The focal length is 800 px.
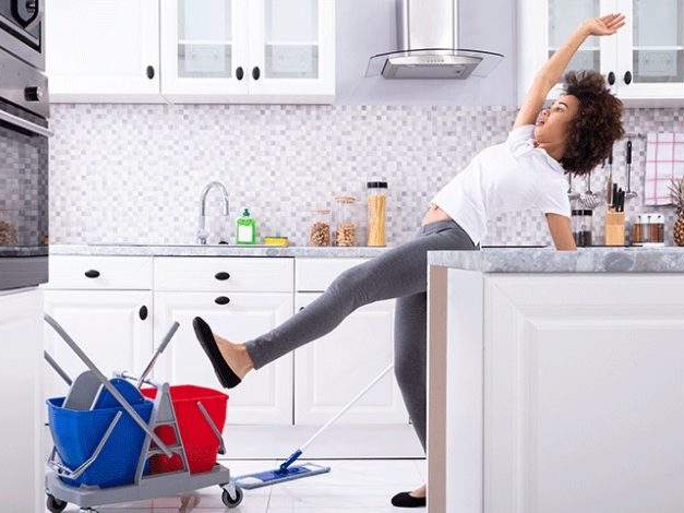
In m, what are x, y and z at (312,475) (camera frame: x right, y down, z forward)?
(-0.11, 0.80, 2.95)

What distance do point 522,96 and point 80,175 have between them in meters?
2.20

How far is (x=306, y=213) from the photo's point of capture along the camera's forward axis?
399 cm

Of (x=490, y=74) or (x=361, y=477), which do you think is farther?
(x=490, y=74)

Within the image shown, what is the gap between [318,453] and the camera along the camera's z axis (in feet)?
11.1

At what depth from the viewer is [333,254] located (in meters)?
3.33

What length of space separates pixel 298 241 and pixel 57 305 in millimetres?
1205

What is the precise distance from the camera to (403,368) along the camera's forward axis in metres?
2.51

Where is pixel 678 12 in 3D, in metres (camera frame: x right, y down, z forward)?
(1.55, -1.13, 3.69)

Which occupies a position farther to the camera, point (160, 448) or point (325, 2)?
point (325, 2)

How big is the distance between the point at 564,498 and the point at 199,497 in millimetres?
1882

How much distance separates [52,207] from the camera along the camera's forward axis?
399 cm

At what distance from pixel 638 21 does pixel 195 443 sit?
275 cm

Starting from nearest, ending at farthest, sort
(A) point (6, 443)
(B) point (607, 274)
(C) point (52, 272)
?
(B) point (607, 274), (A) point (6, 443), (C) point (52, 272)

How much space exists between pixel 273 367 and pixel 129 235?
1194 millimetres

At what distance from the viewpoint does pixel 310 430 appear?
333cm

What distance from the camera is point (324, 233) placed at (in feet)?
12.7

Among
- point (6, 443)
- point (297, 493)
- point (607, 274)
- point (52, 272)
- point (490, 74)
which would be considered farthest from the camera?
point (490, 74)

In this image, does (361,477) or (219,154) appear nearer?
(361,477)

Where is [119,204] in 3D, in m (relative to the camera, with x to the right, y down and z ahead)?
(-1.10, -0.26, 4.00)

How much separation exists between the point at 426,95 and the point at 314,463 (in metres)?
1.88

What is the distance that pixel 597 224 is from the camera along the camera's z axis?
13.1 ft

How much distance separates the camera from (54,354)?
331 centimetres
